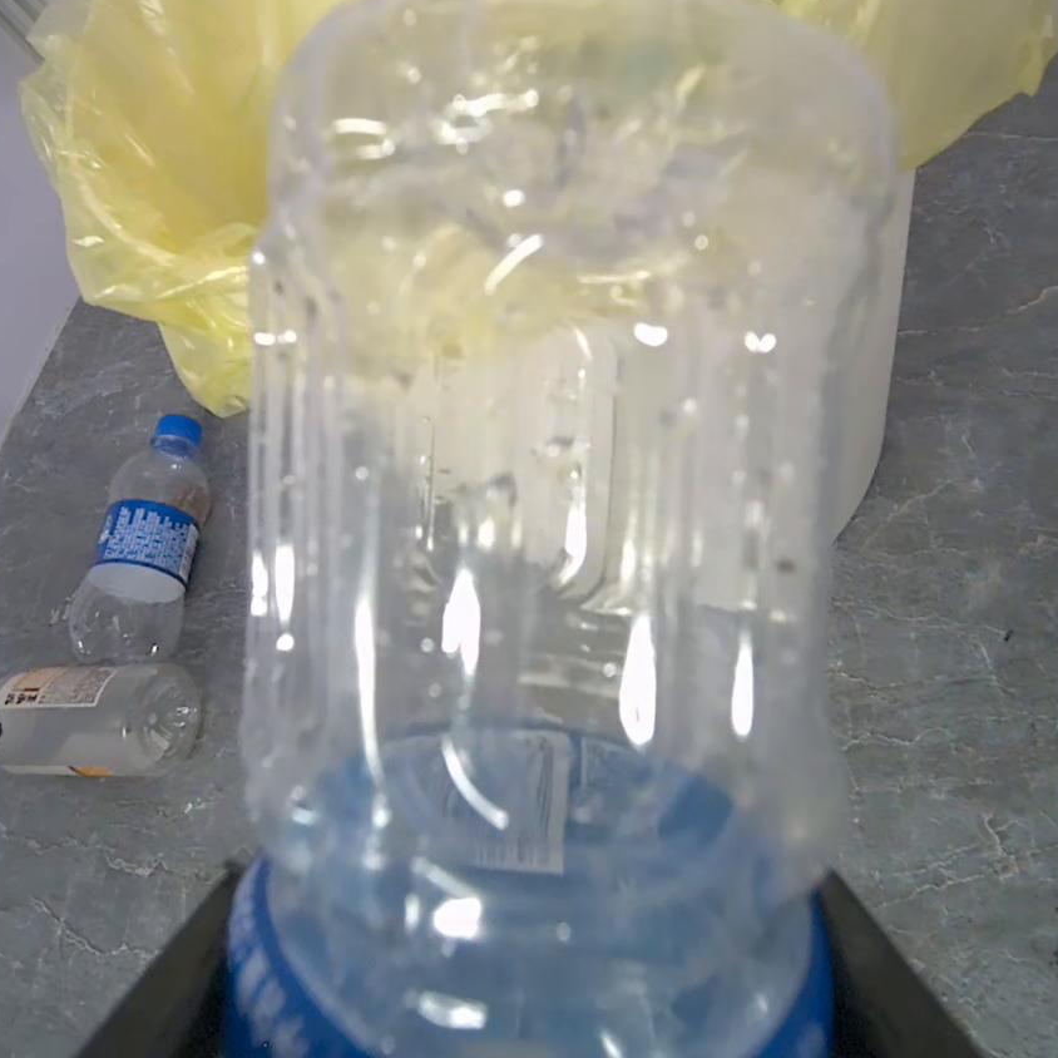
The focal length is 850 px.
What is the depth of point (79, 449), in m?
0.67
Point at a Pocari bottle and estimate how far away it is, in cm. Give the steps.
Location: (125, 604)
Edges: (114, 660), (174, 414)
Size in pixels = sqrt((174 - 114)**2 + (660 - 414)**2) = 253 px
Real size ~ 16.1 cm
Distance from the camera = focal length * real size / size in pixels = 850 * 16.1 / 253 = 54.1 cm
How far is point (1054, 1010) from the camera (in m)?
0.31
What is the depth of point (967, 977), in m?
0.32
